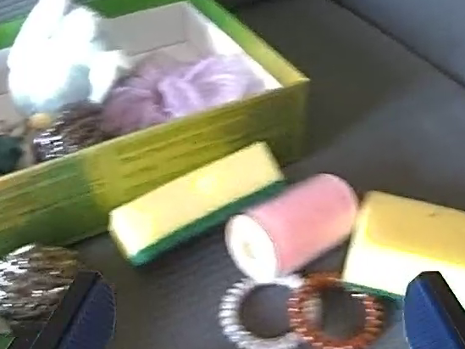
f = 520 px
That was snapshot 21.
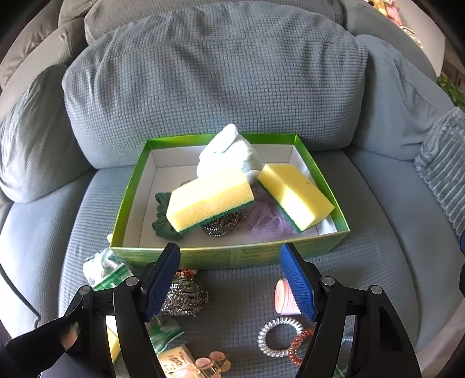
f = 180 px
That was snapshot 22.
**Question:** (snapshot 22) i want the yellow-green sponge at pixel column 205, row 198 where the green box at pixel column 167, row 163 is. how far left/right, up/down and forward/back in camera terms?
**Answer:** 9.7 centimetres to the left, 6.6 centimetres up and 14.5 centimetres forward

